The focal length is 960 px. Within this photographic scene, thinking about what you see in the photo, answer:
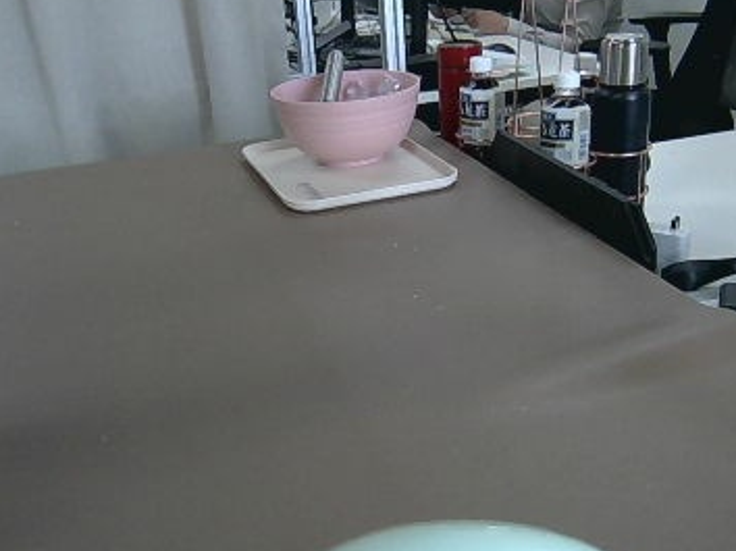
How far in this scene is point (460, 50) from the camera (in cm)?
134.9

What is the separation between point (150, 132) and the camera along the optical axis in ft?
6.48

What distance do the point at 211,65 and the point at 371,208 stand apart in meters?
0.96

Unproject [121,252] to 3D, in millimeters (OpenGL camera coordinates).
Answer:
(-268, 24, -1054)

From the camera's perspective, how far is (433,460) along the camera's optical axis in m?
0.63

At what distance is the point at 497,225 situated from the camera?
40.97 inches

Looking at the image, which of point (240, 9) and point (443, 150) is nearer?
point (443, 150)

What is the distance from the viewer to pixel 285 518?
1.918 ft

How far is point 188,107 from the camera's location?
1986mm

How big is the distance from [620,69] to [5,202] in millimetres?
799

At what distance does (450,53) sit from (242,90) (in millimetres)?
731

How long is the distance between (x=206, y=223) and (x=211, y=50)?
0.92 meters

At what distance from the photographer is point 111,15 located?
189.3 centimetres

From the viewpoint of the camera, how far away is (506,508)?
0.58m

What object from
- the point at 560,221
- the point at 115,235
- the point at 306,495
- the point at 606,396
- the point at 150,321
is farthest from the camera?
the point at 115,235

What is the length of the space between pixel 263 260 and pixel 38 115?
110.1 cm

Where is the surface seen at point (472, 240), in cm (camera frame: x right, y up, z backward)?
(11.0, 3.7, -100.6)

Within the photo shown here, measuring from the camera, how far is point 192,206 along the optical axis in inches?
46.68

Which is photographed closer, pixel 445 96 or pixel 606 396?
pixel 606 396

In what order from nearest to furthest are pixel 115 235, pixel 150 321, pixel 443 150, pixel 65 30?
pixel 150 321 < pixel 115 235 < pixel 443 150 < pixel 65 30

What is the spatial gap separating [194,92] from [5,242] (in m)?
0.93

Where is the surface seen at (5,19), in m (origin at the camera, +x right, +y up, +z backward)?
(-0.681, 0.479, -1.849)
